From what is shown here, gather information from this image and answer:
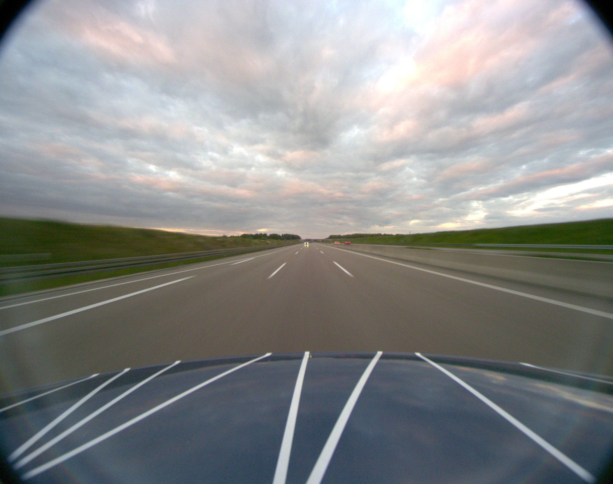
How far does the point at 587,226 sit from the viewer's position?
80.0 ft

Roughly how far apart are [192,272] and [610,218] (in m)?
42.8

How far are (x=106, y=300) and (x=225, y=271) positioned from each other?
607 centimetres

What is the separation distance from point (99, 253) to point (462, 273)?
66.5 ft

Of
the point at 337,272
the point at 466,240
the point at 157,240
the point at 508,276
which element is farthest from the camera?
the point at 466,240

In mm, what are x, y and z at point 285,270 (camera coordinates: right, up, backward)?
(-1314, -1508, -12444)

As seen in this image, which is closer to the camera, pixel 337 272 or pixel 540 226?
pixel 337 272

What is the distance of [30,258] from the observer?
10.4m

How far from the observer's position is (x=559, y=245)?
2444 cm

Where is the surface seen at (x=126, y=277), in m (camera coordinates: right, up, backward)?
(-9.17, -1.69, -10.89)

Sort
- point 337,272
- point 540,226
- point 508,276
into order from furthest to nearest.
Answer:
point 540,226 > point 337,272 > point 508,276

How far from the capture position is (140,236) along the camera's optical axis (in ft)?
64.3

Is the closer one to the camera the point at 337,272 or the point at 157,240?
the point at 337,272

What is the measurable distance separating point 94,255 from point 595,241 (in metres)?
43.5

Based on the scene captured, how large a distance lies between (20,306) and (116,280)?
13.5 ft

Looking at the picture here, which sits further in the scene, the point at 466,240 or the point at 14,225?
the point at 466,240

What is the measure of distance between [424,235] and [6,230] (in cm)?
6758

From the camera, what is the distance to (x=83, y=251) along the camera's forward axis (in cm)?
1336

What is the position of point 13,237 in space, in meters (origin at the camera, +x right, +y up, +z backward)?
(-15.02, 0.37, -11.00)

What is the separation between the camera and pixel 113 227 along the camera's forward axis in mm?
18288

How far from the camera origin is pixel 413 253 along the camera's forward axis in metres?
13.9

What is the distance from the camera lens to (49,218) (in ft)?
45.1

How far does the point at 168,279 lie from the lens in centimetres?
1040
